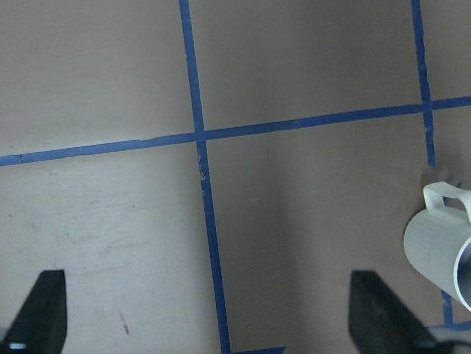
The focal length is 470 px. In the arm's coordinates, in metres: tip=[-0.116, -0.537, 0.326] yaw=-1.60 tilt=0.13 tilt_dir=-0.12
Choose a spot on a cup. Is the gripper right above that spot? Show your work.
Cup: at (445, 237)
Where the gripper would land: (179, 175)
Gap right in the image ≈ 0.240 m
Gap up in the image ≈ -0.056 m
Image right, in the arm's axes = (cos(yaw), sin(yaw)) = (cos(-1.60), sin(-1.60)) = (-0.029, -1.000)
Image up, in the arm's axes = (-sin(yaw), cos(yaw)) = (1.000, -0.029)
Move = gap right × image right + gap up × image up = 0.240 × (-0.029, -1.000) + (-0.056) × (1.000, -0.029) = (-0.063, -0.238) m
Target = tip + move = (-0.116, -0.537) + (-0.063, -0.238) = (-0.179, -0.775) m
Length of the move = √((-0.063)² + (-0.238)²) = 0.246 m
Lined up (within 0.02 m)? 0.246 ≥ 0.02, so no
